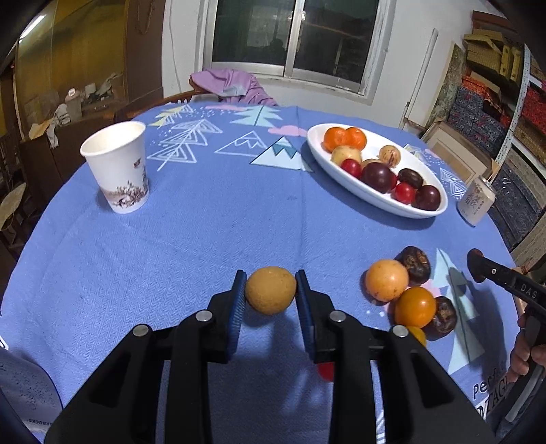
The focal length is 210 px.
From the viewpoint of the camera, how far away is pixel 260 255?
18.2 cm

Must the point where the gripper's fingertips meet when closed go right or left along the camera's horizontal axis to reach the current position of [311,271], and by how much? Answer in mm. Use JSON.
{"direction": "right", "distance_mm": 36}

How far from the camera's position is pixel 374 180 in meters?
0.208

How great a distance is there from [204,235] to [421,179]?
0.933 ft

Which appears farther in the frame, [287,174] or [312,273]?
[287,174]

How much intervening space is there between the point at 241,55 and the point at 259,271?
148.7 cm

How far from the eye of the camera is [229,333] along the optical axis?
0.070 meters

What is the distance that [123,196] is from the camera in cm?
17.7

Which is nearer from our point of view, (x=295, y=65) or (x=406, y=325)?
(x=406, y=325)

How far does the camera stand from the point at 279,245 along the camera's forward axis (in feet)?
0.630

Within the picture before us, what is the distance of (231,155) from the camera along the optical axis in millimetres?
292

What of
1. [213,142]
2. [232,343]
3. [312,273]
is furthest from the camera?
[213,142]

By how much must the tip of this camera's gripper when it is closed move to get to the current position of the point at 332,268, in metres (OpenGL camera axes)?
(0.057, -0.004, -0.051)

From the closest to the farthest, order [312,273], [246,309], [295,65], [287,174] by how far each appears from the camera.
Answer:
[246,309]
[312,273]
[287,174]
[295,65]

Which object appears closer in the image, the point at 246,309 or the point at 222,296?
the point at 222,296

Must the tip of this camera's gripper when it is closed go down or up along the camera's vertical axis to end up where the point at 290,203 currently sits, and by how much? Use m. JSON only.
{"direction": "up", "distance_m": 0.059}

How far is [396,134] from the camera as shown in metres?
0.507

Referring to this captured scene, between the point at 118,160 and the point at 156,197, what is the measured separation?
75 mm

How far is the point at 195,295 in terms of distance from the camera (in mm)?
148

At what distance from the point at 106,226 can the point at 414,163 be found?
50.8cm

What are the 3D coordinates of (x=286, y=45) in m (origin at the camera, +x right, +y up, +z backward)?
(0.106, 1.154, -0.984)

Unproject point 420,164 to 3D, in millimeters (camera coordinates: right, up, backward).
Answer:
(300, 121, -327)

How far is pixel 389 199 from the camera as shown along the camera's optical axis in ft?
0.668

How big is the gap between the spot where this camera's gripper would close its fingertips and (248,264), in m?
0.047

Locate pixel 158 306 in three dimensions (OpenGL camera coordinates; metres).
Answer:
(-0.085, -0.062, -0.135)

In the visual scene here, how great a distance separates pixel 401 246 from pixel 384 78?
1401mm

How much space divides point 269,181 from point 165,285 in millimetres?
172
